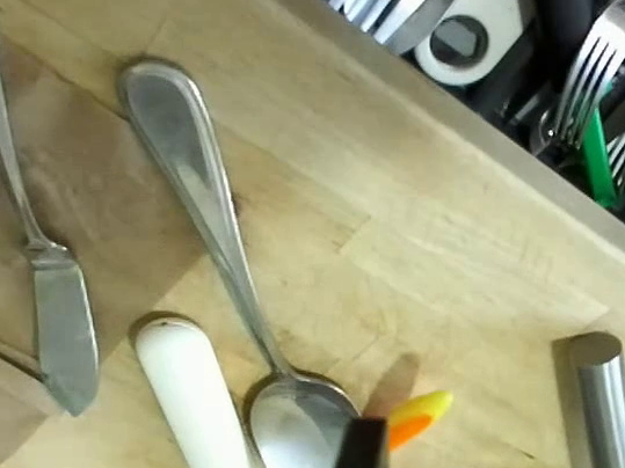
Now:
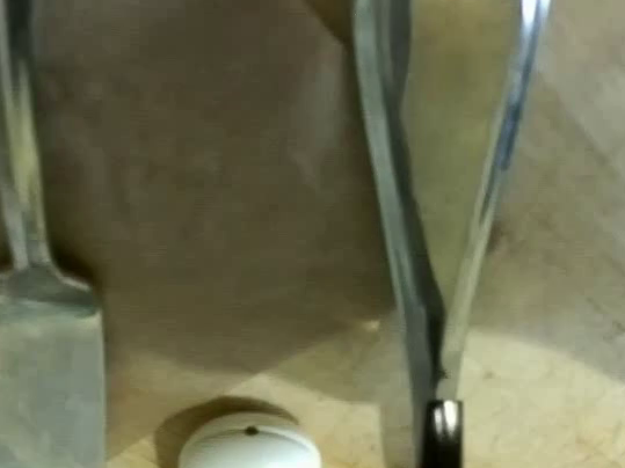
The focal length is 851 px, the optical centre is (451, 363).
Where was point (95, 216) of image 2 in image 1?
[59, 213]
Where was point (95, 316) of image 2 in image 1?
[75, 268]
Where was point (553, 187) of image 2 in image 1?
[253, 170]
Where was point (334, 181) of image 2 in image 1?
[152, 182]
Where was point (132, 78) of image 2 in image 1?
[53, 149]
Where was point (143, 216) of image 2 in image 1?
[78, 211]
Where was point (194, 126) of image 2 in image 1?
[84, 166]
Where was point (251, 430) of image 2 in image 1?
[164, 324]
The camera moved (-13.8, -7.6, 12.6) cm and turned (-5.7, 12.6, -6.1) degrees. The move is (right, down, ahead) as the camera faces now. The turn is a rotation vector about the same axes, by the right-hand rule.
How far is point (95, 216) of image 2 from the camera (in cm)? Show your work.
Match in image 1: (59, 213)
Lens distortion: small
Without the rotation = (59, 213) rotated by (5.7, -12.6, 6.1) degrees = (-186, 36)
Disparity in x = -186 - 95 = -281 px
Pixels from centre = -186 - 451 = -637 px
Depth = (focal length * move right - pixels from centre * move ahead) / disparity = (851 * (-13.8) - (-637) * 12.6) / (-281) = (-11743.8 - (-8026.2)) / (-281) = -3717.6 / (-281) = 13.2 cm
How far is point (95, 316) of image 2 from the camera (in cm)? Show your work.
Match in image 1: (75, 268)
Lens distortion: small
Without the rotation = (75, 268) rotated by (5.7, -12.6, 6.1) degrees = (-168, 105)
Disparity in x = -168 - 95 = -263 px
Pixels from centre = -168 - 451 = -619 px
Depth = (focal length * move right - pixels from centre * move ahead) / disparity = (851 * (-13.8) - (-619) * 12.6) / (-263) = (-11743.8 - (-7799.4)) / (-263) = -3944.4 / (-263) = 15.0 cm
